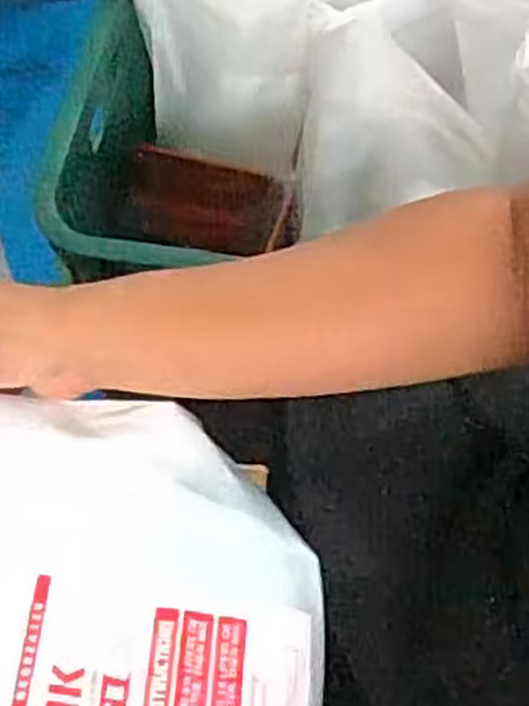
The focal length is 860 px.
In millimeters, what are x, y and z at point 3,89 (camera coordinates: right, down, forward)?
(-461, -466, 1461)

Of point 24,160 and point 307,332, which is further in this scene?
point 24,160

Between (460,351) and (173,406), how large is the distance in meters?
0.14

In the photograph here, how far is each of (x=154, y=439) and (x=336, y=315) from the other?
4.05 inches

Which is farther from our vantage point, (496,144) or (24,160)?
(24,160)

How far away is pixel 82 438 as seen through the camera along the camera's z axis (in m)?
0.40

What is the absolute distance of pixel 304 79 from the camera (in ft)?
2.29

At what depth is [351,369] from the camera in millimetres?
402

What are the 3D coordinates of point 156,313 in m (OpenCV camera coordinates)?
(-0.048, -0.019, 0.384)

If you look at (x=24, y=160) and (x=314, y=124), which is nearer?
(x=314, y=124)

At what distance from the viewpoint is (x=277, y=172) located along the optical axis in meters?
0.78

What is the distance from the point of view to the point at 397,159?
2.154ft

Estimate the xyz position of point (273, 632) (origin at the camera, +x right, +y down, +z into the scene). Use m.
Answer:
(0.003, 0.118, 0.394)

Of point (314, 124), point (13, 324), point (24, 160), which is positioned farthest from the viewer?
point (24, 160)

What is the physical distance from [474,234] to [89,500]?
0.21m

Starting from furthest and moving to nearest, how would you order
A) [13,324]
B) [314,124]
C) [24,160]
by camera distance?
[24,160]
[314,124]
[13,324]

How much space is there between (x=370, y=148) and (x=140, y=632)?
16.03 inches

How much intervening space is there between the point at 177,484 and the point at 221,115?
1.366 ft

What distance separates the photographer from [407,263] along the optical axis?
1.281ft

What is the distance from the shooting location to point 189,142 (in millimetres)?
791

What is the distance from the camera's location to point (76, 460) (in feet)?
1.30

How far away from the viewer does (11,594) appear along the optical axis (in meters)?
0.38

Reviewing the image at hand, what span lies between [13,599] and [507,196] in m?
0.28
